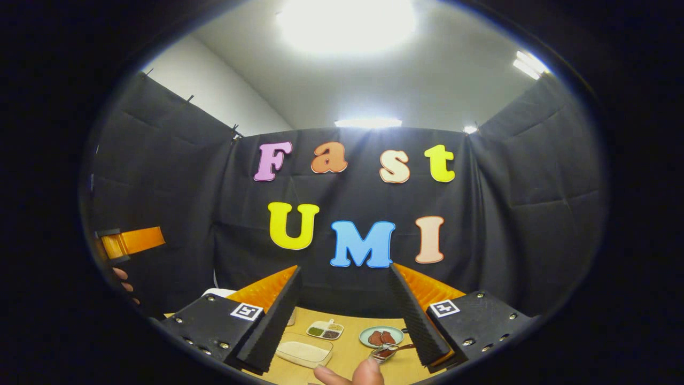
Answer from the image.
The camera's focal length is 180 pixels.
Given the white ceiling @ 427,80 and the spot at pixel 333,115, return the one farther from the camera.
spot at pixel 333,115

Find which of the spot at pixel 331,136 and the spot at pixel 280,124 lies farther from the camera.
spot at pixel 280,124

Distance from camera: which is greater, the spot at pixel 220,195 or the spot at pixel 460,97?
spot at pixel 460,97

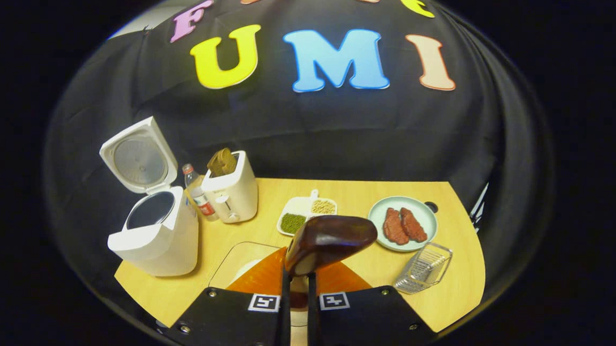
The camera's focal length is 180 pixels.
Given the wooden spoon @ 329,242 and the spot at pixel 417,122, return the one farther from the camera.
spot at pixel 417,122

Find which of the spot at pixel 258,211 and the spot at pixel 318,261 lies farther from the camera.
spot at pixel 258,211

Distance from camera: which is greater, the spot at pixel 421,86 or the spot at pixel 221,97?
spot at pixel 221,97

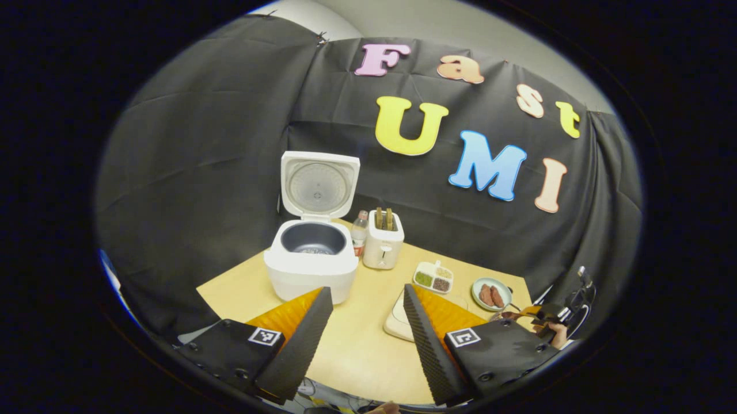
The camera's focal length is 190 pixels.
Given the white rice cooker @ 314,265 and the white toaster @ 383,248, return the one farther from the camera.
white toaster

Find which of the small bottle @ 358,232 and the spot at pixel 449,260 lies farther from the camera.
spot at pixel 449,260

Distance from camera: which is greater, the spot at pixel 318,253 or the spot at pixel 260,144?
spot at pixel 260,144

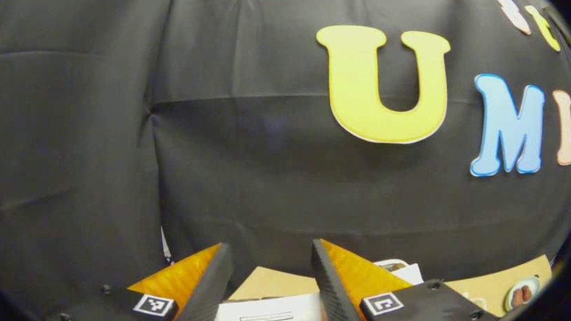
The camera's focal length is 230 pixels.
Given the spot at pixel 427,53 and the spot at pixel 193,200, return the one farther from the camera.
spot at pixel 193,200

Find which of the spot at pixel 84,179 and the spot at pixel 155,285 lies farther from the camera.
spot at pixel 84,179

